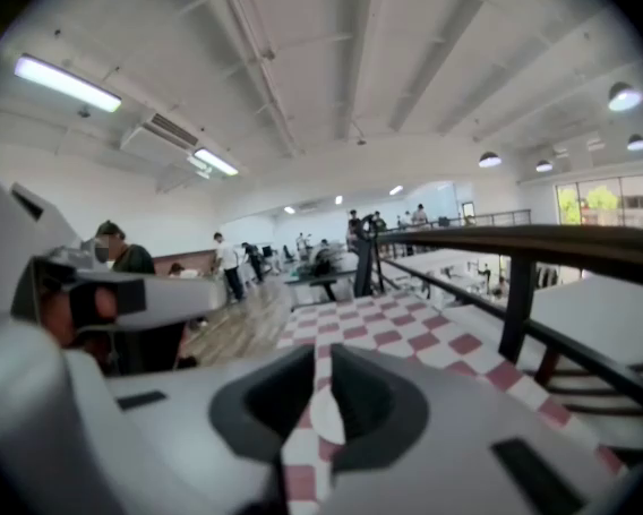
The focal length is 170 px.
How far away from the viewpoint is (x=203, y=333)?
2381mm

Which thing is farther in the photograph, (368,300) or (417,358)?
(368,300)

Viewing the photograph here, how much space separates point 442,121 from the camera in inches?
129.16

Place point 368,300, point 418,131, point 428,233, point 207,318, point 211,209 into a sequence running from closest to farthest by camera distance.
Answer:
point 428,233 < point 368,300 < point 207,318 < point 418,131 < point 211,209

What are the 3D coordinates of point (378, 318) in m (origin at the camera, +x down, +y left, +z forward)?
(0.225, -0.211, 0.589)

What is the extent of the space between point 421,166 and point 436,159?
564 millimetres

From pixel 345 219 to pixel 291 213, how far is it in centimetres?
184.2

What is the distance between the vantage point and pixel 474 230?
0.383 metres

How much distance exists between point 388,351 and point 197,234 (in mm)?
5053

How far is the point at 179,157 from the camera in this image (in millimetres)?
2093

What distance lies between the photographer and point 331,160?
4.275 meters

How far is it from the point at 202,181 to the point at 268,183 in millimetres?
1910

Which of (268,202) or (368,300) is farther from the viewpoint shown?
(268,202)

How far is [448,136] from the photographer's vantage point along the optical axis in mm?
3756

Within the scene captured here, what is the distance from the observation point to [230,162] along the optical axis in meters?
3.334

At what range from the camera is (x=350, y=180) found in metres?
4.363

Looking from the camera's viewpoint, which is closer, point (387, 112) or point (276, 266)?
point (387, 112)

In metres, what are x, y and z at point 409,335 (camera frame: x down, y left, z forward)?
(0.231, -0.261, 0.445)

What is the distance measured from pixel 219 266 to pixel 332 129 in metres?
4.659

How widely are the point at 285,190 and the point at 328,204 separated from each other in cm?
153.4

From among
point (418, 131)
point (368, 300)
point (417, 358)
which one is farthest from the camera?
point (418, 131)

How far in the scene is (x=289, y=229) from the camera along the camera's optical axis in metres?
5.702

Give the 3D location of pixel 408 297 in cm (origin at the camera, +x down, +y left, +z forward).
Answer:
(17.7, -38.9, 70.5)
